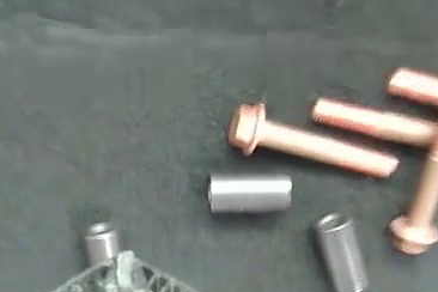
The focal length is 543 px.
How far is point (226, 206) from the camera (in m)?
0.226
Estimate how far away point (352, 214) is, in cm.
23.7
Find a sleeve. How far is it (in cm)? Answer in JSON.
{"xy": [101, 243], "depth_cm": 23.1}
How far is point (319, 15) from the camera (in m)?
0.217
